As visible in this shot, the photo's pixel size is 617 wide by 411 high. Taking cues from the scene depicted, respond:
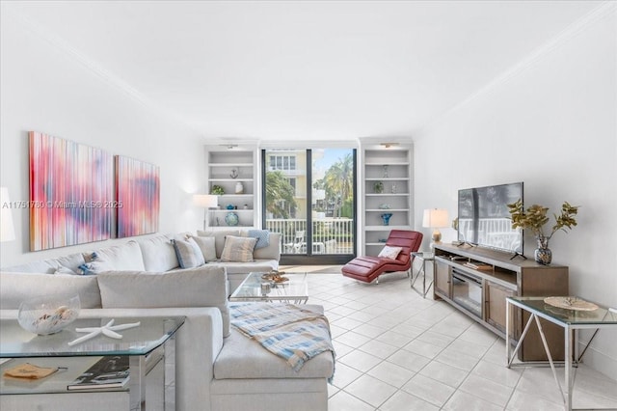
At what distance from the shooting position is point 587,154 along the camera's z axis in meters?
2.45

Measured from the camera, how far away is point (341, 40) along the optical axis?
2650mm

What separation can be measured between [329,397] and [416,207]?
4.82 metres

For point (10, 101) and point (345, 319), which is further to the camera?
point (345, 319)

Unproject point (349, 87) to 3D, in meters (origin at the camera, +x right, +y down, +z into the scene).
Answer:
(0.48, -1.39, 3.67)

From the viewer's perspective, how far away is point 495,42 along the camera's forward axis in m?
2.72

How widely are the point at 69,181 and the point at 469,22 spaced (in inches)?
144

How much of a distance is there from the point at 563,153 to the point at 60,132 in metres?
4.39

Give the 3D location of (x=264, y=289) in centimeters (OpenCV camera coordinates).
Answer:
(-45, 87, 323)

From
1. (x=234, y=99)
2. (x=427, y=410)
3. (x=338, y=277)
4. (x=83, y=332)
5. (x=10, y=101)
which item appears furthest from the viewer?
(x=338, y=277)

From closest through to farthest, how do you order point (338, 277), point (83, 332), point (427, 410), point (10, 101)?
point (83, 332) → point (427, 410) → point (10, 101) → point (338, 277)

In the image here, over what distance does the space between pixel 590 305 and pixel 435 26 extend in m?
2.29

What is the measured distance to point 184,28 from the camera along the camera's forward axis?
2.47 metres

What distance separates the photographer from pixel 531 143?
10.0ft

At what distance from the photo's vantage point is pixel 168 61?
302 cm

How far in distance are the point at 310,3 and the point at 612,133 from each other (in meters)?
2.35

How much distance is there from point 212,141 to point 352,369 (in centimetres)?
533

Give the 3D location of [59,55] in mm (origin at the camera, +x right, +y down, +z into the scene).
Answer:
(-2174, -1308, 2727)

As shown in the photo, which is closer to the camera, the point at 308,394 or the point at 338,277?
the point at 308,394

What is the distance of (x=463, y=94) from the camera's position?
396 centimetres

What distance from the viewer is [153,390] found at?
153 centimetres

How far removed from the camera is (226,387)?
5.52 ft

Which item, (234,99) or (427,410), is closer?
(427,410)
